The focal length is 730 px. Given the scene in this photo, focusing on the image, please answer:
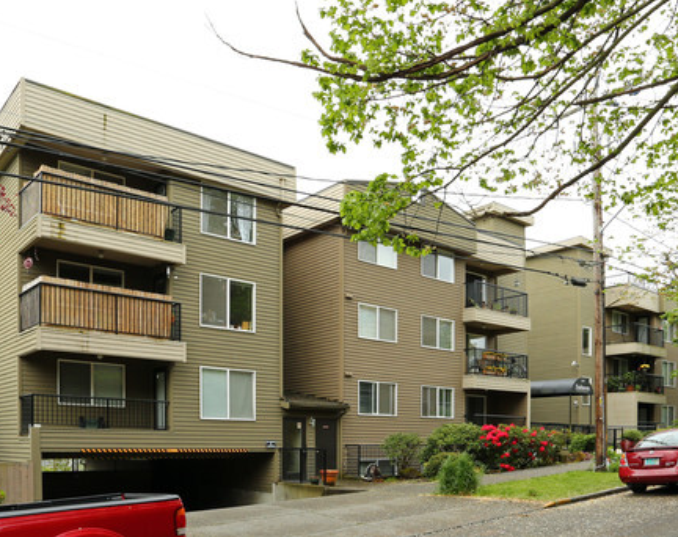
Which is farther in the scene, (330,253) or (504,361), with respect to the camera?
(504,361)

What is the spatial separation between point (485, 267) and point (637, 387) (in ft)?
51.3

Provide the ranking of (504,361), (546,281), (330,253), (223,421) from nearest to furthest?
(223,421) → (330,253) → (504,361) → (546,281)

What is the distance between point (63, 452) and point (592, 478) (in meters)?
13.6

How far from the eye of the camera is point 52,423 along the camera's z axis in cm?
1834

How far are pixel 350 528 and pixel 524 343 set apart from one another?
24.1 meters

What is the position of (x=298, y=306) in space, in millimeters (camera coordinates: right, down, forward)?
(-1482, 1431, 26735)

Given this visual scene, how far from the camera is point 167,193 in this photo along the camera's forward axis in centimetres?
2116

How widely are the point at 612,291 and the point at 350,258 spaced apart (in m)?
22.2

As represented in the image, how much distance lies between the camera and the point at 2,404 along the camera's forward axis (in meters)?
19.8

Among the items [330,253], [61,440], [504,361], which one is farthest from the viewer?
[504,361]

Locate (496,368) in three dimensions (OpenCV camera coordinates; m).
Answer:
(6.53, 4.14, 29.99)

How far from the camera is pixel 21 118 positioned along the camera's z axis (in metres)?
18.5

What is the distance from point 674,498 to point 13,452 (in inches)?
631

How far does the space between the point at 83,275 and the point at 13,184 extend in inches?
137

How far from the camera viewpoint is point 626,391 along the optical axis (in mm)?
40363

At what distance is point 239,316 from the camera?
22379 millimetres

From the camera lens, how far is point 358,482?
22318 millimetres

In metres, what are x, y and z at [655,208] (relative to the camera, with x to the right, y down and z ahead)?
(4.73, -0.89, 11.02)

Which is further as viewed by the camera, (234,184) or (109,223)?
(234,184)

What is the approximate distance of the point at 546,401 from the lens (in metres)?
37.5

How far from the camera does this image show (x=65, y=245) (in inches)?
740
